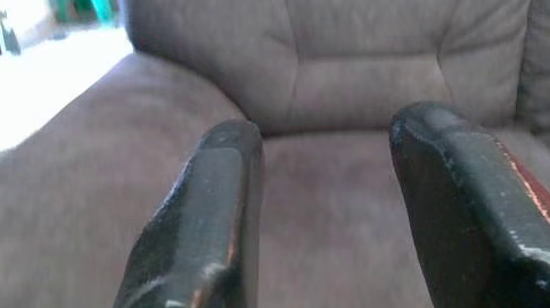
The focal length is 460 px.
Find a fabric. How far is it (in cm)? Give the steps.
Position in the image: (321, 32)
Endpoints: (131, 40), (525, 24)
Span in the image = √((525 − 131)² + (40 − 24)²) = 394 px
True span ≈ 66.0 cm
Distance from the camera = focal length × true span / span in the image = 460 × 66.0 / 394 = 77.1 cm
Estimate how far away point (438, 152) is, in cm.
7.2
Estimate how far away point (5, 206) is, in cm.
43.3
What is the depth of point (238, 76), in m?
0.763
